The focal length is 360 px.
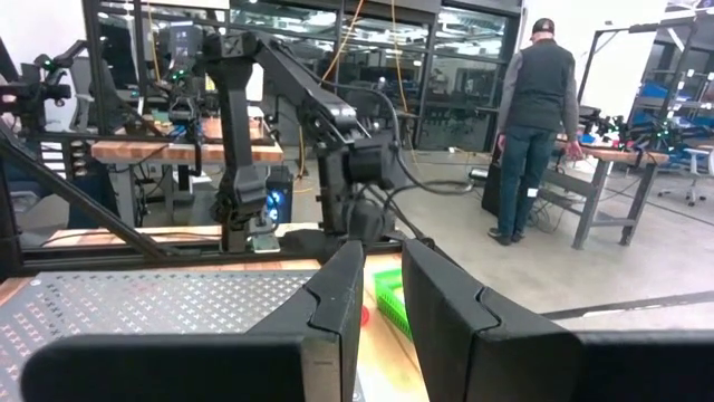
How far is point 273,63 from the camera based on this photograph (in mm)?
558

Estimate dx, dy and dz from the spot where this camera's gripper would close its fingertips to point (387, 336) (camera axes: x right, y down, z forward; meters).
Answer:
(0.039, 0.191, 0.440)

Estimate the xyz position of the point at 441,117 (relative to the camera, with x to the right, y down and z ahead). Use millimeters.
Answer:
(1241, -1157, 5246)

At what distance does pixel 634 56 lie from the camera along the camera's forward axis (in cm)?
326.1

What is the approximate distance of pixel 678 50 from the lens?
3.00 meters

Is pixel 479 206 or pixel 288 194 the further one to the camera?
pixel 479 206

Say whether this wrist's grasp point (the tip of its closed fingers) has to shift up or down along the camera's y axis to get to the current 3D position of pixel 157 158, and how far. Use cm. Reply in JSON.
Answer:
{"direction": "up", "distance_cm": 18.6}

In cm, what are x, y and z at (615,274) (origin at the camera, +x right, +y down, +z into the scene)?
(192.8, 56.3, 266.8)

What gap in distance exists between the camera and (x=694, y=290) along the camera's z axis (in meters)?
2.52

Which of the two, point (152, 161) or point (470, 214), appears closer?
point (152, 161)

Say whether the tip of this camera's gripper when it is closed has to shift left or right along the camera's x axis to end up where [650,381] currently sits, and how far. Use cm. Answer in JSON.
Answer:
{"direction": "right", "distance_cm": 1.8}

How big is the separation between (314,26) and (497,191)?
2964mm

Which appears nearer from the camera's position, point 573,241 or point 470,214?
point 573,241

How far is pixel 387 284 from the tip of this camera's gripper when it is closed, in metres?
0.53

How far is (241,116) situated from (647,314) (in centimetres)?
265.1

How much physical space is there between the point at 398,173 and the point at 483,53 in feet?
17.57

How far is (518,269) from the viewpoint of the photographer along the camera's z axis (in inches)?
103.24

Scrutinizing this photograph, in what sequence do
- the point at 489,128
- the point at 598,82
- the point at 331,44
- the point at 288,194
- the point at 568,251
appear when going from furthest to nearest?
1. the point at 489,128
2. the point at 331,44
3. the point at 598,82
4. the point at 568,251
5. the point at 288,194

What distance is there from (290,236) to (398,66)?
4565 millimetres

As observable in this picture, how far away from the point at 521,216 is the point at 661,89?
64.50 inches

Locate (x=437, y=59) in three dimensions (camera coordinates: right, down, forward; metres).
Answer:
(1.151, -1.923, 5.047)

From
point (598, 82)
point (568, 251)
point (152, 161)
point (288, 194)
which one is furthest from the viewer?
point (598, 82)

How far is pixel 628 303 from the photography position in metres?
2.29

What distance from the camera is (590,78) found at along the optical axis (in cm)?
356.6

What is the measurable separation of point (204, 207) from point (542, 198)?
301.3cm

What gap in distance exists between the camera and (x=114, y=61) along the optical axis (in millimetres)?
3282

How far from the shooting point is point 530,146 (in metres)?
2.81
